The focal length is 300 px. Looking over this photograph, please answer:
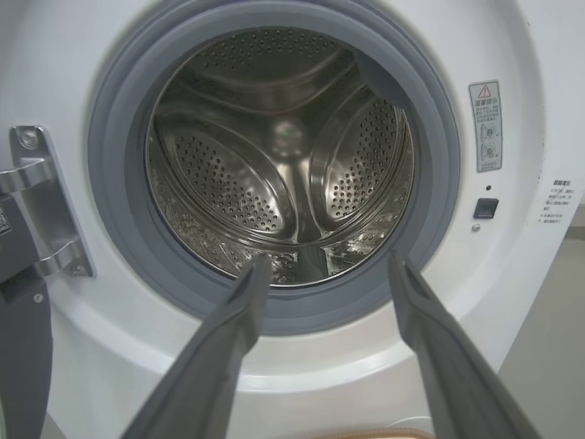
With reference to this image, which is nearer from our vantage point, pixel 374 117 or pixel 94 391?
pixel 94 391

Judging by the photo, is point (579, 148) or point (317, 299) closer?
point (579, 148)

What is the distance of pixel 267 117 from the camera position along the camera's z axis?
1.968ft

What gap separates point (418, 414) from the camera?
1.358 feet

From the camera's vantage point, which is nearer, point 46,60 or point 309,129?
point 46,60

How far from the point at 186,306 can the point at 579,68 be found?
0.433 m

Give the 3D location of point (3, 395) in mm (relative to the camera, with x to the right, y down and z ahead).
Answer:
(-213, 129, 224)

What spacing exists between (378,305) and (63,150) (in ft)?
1.117

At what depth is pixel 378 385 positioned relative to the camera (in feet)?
1.231

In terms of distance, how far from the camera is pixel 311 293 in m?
0.386

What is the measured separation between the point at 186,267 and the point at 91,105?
188mm

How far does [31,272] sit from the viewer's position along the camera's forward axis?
10.30 inches

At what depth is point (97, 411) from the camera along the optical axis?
1.247 ft

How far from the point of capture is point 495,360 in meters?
0.367

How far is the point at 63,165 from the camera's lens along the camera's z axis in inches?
10.67

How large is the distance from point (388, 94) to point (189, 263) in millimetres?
294

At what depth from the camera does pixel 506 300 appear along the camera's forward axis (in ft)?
1.056

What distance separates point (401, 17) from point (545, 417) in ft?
2.544

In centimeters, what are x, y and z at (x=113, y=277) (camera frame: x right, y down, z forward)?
(-18.0, 6.0, 31.8)

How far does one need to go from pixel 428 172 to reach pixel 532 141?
9.7cm

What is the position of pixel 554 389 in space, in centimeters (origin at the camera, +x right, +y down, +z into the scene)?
(59.5, 38.7, 57.5)

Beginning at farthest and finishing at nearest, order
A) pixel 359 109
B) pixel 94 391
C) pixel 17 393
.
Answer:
1. pixel 359 109
2. pixel 94 391
3. pixel 17 393

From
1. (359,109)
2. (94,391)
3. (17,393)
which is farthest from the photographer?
(359,109)
